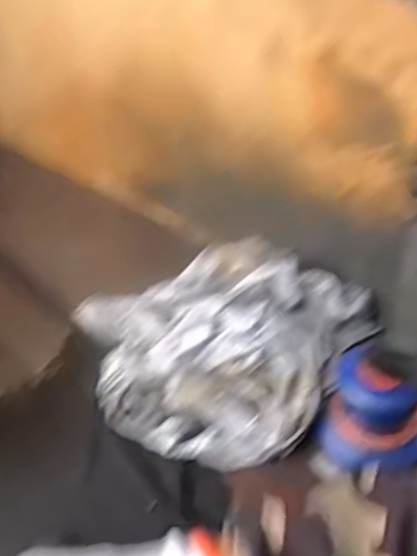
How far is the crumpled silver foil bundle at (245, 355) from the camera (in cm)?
61.2
